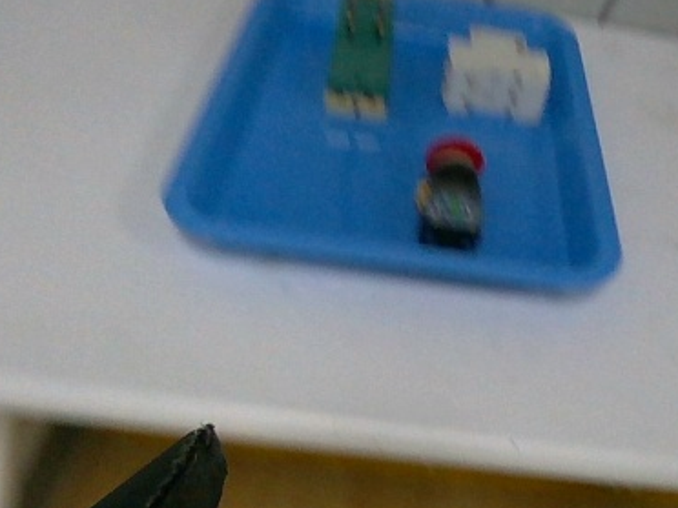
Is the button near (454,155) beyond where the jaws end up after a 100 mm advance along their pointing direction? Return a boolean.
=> True
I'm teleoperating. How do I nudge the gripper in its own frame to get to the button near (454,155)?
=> 1 mm to the right / 91 mm down / 363 mm forward
